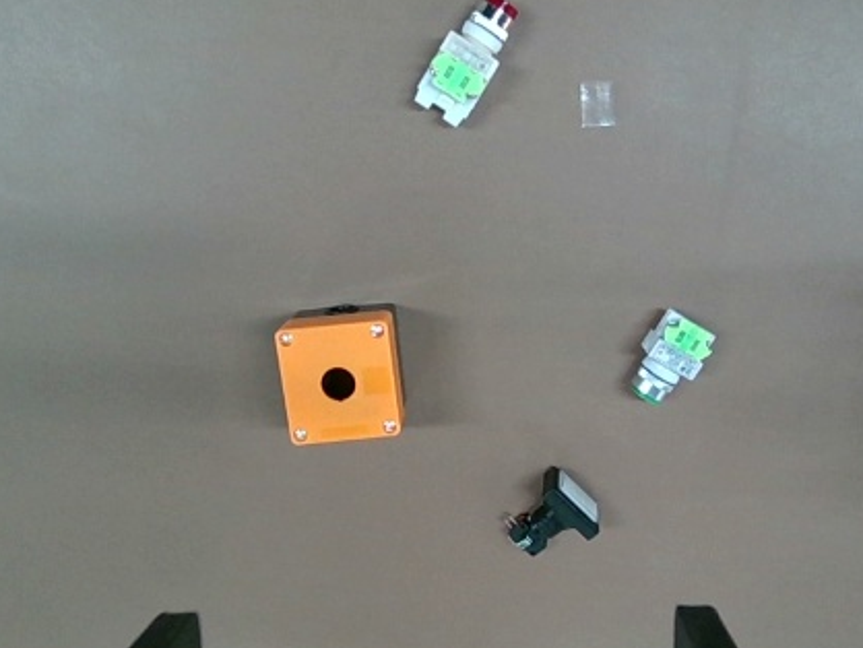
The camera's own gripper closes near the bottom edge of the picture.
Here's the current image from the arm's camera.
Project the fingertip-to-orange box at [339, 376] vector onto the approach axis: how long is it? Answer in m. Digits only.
0.352

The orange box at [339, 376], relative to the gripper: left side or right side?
left

